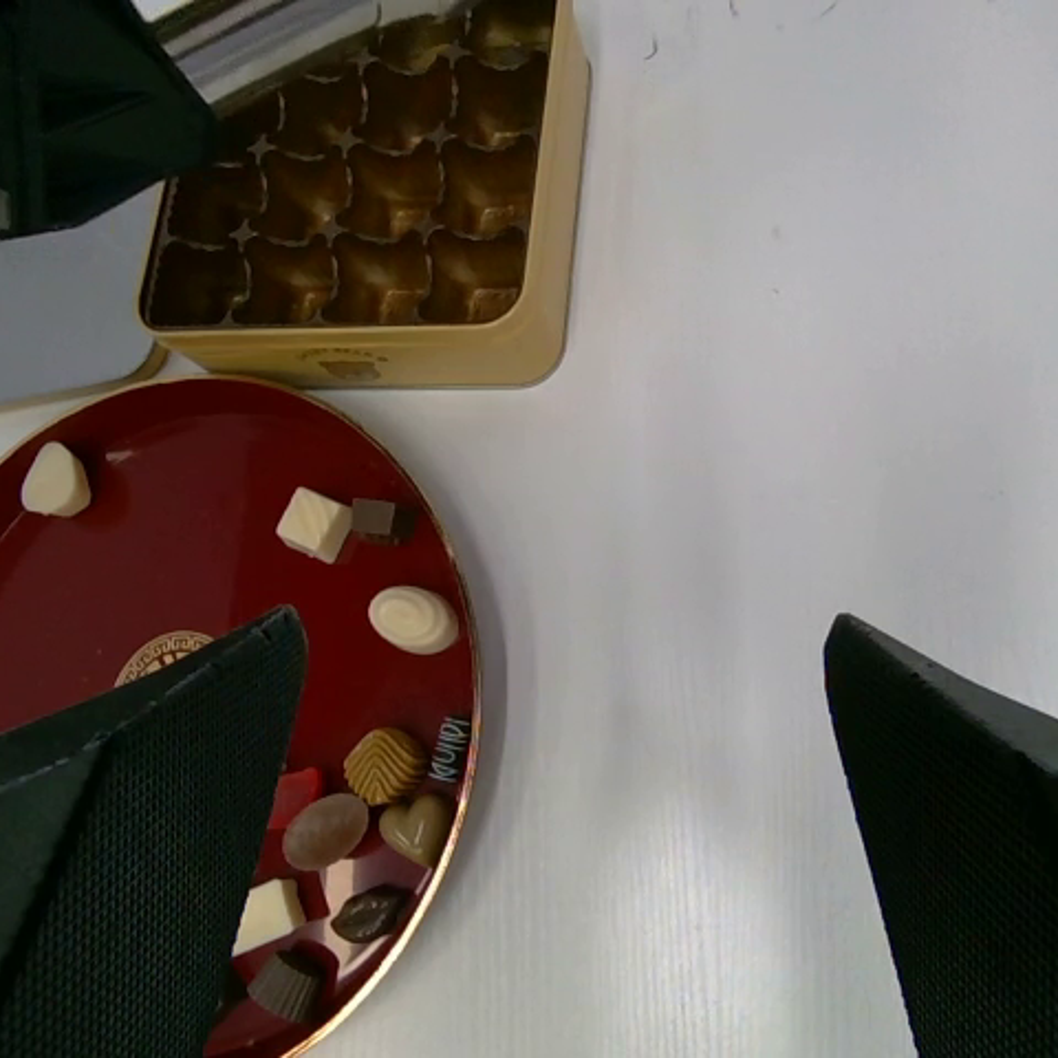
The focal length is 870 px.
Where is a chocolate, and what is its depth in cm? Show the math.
Position in the image: (369, 915)
Edges: (336, 932), (409, 895)
Span in the image = sqrt((409 - 336)^2 + (932 - 895)^2) = 82 px
Real span: about 3.1 cm
Distance = focal length * real span / span in the image = 870 * 3.1 / 82 = 32.9 cm
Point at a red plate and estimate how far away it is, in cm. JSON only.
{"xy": [23, 616], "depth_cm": 41.4}
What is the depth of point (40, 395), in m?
0.438
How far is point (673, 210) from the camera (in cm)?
39.1
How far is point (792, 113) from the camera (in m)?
0.390
